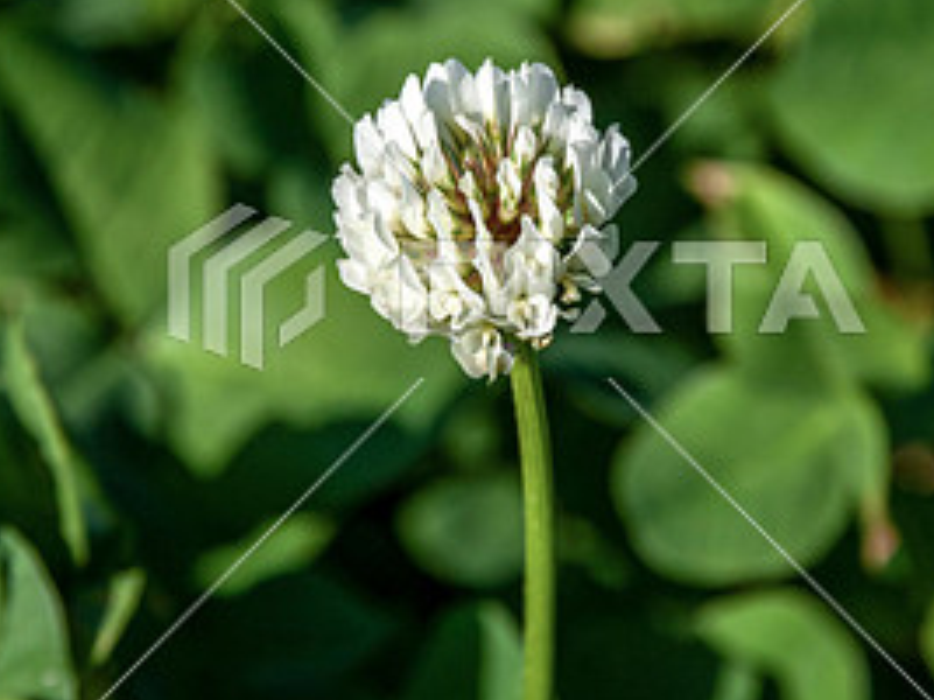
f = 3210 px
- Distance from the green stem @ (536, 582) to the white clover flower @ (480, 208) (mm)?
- Approx. 25 mm.
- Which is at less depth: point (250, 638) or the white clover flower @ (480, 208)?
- The white clover flower @ (480, 208).
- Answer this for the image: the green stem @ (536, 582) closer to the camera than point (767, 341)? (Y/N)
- Y.
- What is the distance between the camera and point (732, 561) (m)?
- Approx. 0.251 m.
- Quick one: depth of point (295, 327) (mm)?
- Approx. 259 mm.
